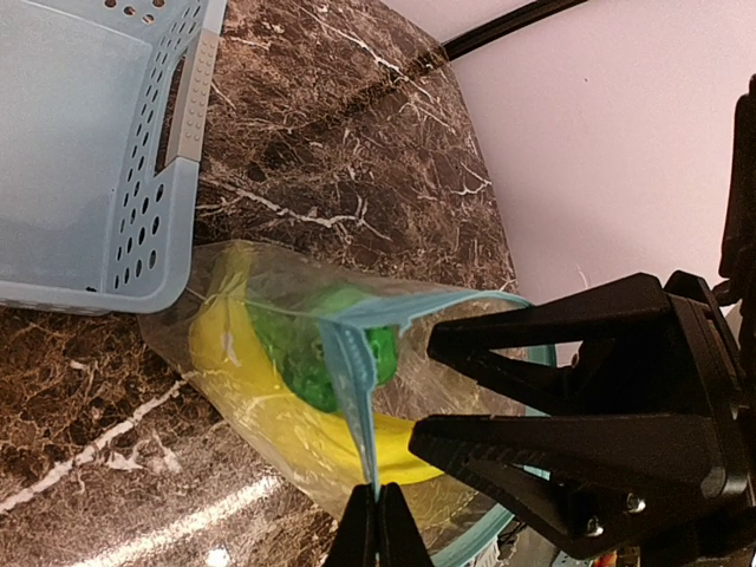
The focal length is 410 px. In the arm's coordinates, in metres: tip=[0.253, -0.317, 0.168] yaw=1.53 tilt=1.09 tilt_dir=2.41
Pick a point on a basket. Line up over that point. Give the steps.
Basket: pixel (96, 225)
Where the gripper would land: (153, 448)
Error right in the picture ≈ -0.052 m
Error up in the picture ≈ 0.114 m
Picture right, in the arm's axes = (cos(yaw), sin(yaw)) = (cos(1.53), sin(1.53)) = (0.041, 0.999)
Picture up, in the arm's axes = (-sin(yaw), cos(yaw)) = (-0.999, 0.041)
Move = error right × picture right + error up × picture up = -0.052 × (0.041, 0.999) + 0.114 × (-0.999, 0.041) = (-0.116, -0.047) m
New position = tip + move = (0.253, -0.317) + (-0.116, -0.047) = (0.137, -0.364) m
Distance to move = √((-0.116)² + (-0.047)²) = 0.125 m
Lined up before moving (within 0.02 m)? 0.125 ≥ 0.02, so no
